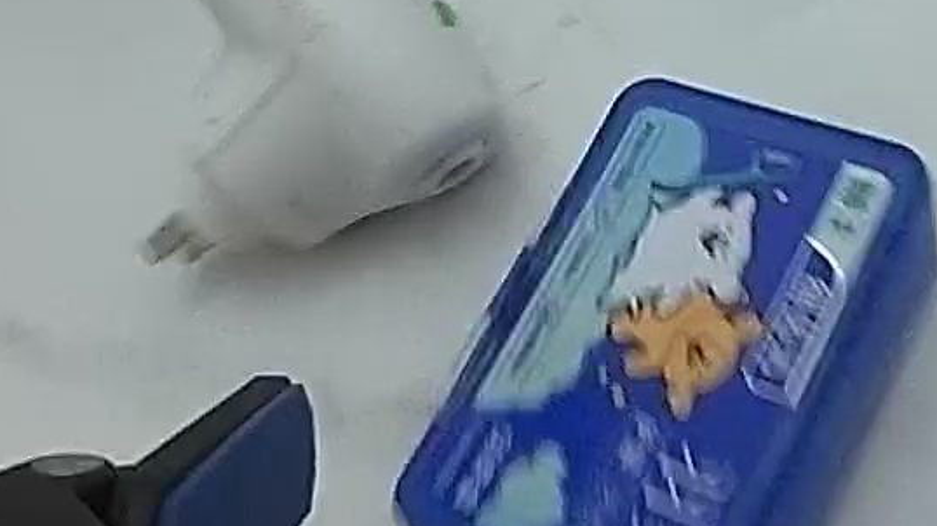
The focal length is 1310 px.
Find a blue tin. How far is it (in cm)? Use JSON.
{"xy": [638, 445], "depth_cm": 18.8}
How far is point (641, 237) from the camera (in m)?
0.208
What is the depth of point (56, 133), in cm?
31.9
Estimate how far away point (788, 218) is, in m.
0.202
